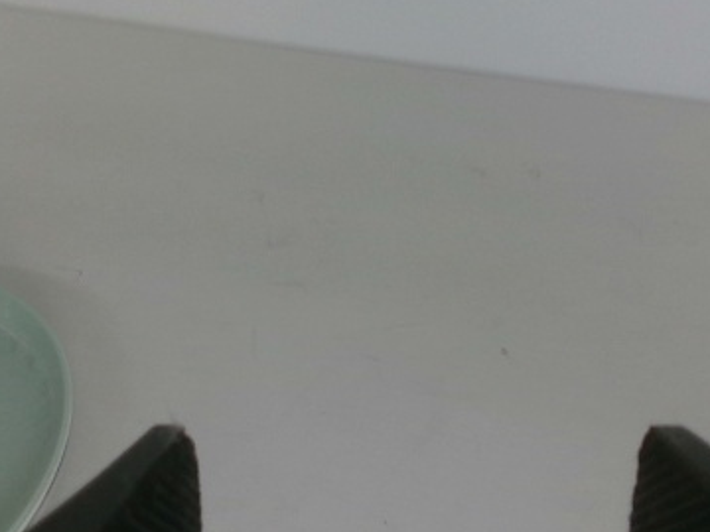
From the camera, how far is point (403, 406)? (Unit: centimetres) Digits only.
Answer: 42.0
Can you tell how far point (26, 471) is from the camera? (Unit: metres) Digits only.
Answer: 0.396
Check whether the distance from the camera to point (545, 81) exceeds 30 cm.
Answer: Yep.
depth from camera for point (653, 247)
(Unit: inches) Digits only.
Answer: 19.2
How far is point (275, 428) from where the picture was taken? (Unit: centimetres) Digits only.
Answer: 41.4
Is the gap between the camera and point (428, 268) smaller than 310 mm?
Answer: Nope.
